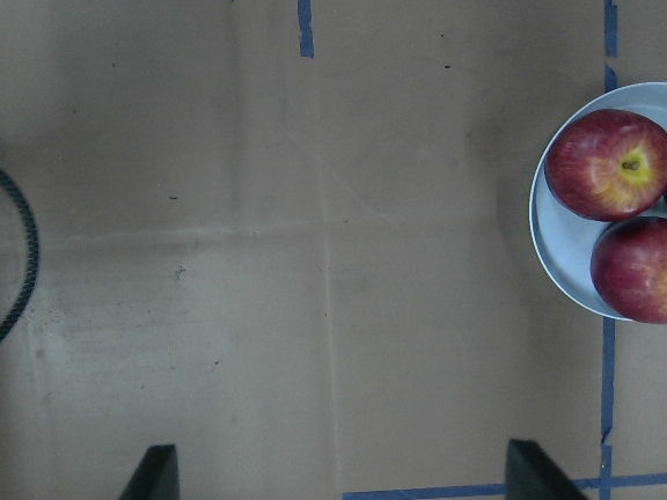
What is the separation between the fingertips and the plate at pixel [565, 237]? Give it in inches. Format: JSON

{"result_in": 13.5}

